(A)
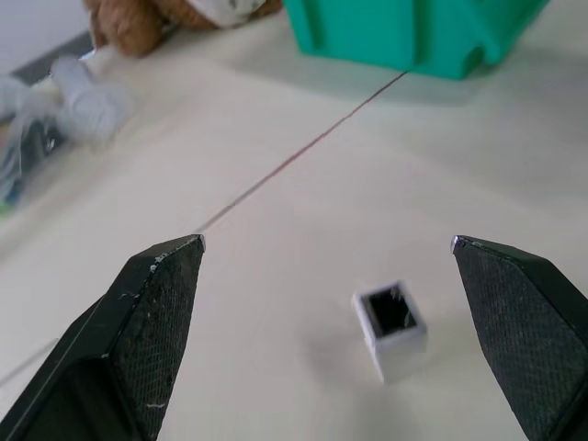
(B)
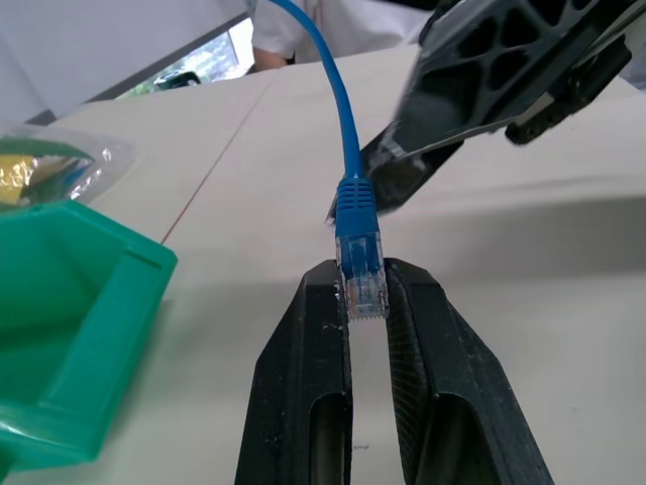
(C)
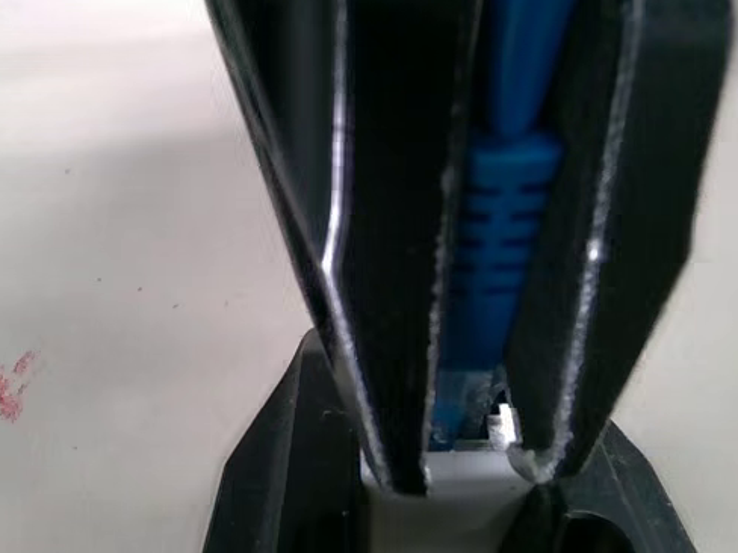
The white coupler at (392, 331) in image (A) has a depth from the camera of 12 centimetres.
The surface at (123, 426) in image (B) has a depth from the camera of 18 centimetres.
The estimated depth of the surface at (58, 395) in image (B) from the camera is 15 centimetres.
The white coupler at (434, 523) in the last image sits 7 centimetres from the camera.
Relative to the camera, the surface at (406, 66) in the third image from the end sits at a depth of 25 centimetres.
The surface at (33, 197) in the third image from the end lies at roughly 29 centimetres from the camera.
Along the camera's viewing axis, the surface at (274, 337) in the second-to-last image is 7 centimetres out.
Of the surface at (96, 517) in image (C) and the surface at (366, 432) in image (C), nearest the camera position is the surface at (366, 432) in image (C).
